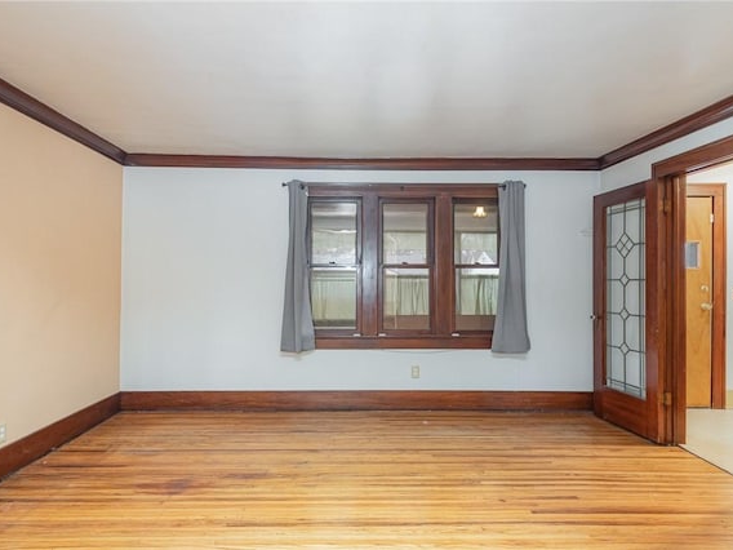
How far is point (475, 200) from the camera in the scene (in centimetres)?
449

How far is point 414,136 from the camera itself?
3.59 meters

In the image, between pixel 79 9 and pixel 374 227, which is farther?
pixel 374 227

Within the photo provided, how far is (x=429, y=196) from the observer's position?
4407 mm

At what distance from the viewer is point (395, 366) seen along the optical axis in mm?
4346

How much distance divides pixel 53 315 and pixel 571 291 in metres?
4.57

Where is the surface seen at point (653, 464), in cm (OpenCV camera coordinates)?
(204, 134, 312)

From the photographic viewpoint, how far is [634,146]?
380 cm

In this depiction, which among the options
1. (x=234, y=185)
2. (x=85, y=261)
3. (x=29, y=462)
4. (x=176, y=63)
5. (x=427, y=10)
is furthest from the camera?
(x=234, y=185)

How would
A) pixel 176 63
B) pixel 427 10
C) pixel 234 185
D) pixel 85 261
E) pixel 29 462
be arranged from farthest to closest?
1. pixel 234 185
2. pixel 85 261
3. pixel 29 462
4. pixel 176 63
5. pixel 427 10

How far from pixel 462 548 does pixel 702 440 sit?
106 inches

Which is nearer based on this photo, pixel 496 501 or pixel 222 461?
pixel 496 501

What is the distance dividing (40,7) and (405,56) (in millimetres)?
1696

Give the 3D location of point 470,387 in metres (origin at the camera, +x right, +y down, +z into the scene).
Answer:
(1.04, 1.13, 4.36)

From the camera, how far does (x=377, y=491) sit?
266 centimetres

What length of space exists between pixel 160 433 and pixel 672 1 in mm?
4303

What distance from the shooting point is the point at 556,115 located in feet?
10.4

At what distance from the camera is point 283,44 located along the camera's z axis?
7.16ft

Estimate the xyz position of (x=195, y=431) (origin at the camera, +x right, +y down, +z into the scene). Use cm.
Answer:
(-145, 133, 365)

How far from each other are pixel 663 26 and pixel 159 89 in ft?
9.15

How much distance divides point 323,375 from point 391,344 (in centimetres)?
75

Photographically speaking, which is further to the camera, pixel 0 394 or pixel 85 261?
pixel 85 261

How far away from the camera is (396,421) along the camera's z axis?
157 inches
